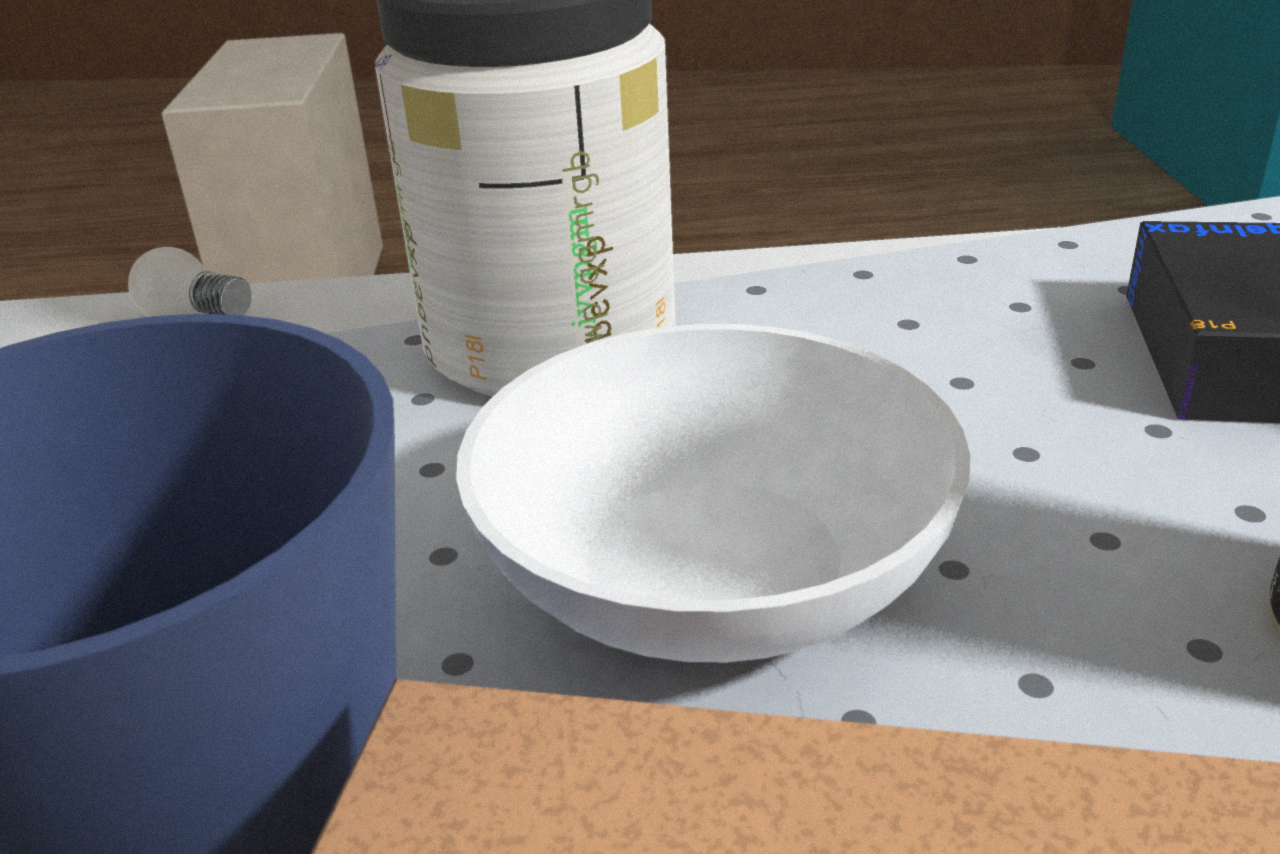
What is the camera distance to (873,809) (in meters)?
0.143

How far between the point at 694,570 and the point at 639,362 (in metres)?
0.060

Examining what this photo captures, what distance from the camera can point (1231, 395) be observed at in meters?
0.312

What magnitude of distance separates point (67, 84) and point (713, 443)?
3.432 metres

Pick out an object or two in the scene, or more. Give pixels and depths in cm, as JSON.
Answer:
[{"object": "bulb", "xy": [184, 286], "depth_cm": 38.3}, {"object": "jar", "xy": [528, 176], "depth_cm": 30.0}]

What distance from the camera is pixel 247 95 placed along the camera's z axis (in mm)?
1685

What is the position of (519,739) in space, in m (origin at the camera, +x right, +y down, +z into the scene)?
(-0.016, 0.041, 0.156)

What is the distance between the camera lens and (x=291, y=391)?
0.203m

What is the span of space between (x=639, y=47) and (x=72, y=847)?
0.747 feet

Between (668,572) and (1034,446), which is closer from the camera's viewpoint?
(668,572)

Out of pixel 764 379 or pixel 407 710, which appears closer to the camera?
pixel 407 710

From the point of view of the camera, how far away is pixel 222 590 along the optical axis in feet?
0.467

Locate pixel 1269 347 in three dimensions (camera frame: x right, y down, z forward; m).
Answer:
(0.161, -0.020, 0.303)

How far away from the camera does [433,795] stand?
14.9 cm

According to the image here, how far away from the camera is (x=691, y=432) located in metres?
0.303

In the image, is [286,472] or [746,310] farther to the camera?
[746,310]

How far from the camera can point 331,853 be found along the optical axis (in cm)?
14.2
